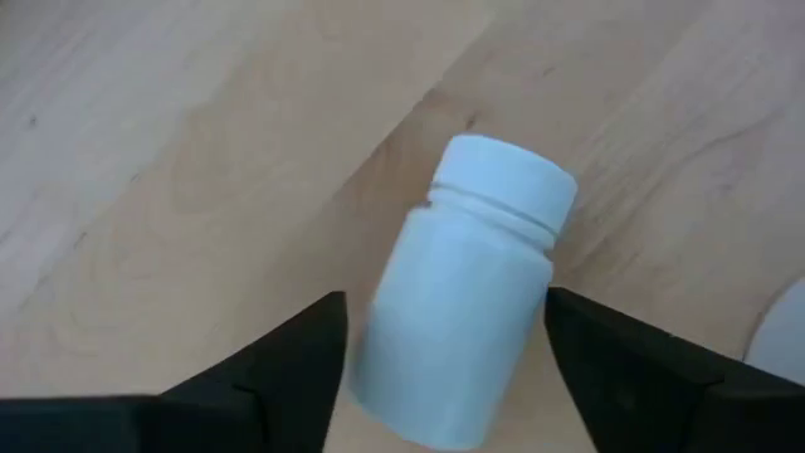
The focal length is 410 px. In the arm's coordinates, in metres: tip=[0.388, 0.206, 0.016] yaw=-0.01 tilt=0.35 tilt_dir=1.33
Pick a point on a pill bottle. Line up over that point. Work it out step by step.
Pill bottle: at (468, 296)
Going straight down, the gripper lands at: (443, 301)
Gap right in the picture ≈ 0.003 m
Gap up in the picture ≈ 0.005 m
Picture right, in the arm's axes = (cos(yaw), sin(yaw)) = (cos(-0.01), sin(-0.01)) = (1.000, -0.010)
Picture up, in the arm's axes = (-sin(yaw), cos(yaw)) = (0.010, 1.000)
Move = gap right × picture right + gap up × picture up = 0.003 × (1.000, -0.010) + 0.005 × (0.010, 1.000) = (0.003, 0.005) m
New position = tip + move = (0.388, 0.206) + (0.003, 0.005) = (0.391, 0.211) m
Length of the move = √(0.003² + 0.005²) = 0.006 m
Lined up to begin with (within 0.02 m)? 0.006 < 0.02, so yes
